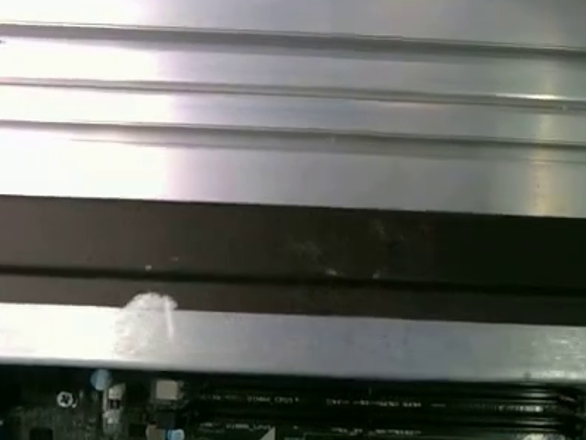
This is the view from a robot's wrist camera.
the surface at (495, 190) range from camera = 9.2 inches.
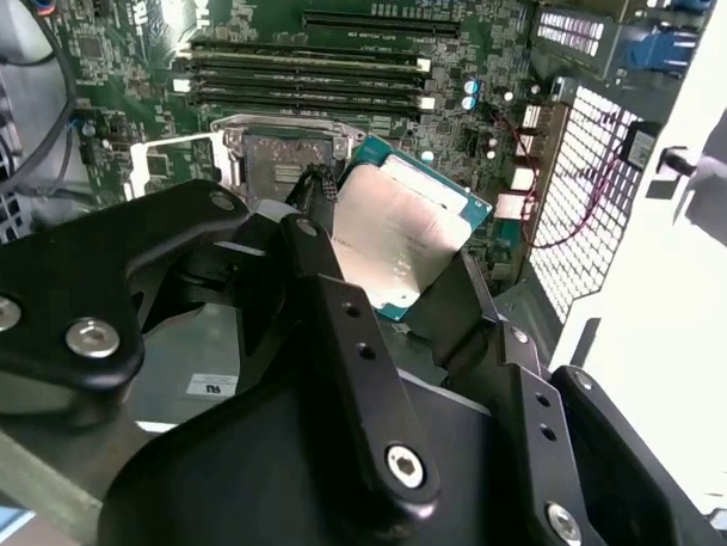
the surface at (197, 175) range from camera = 12.8 inches.
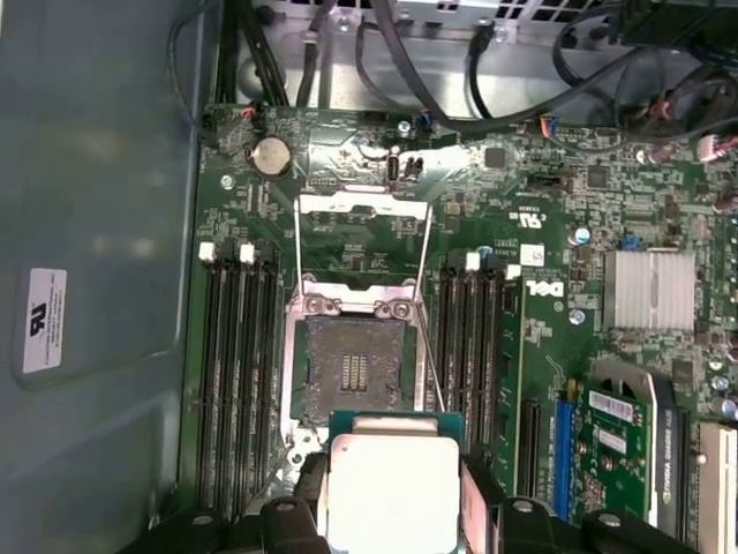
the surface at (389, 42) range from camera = 7.5 inches.
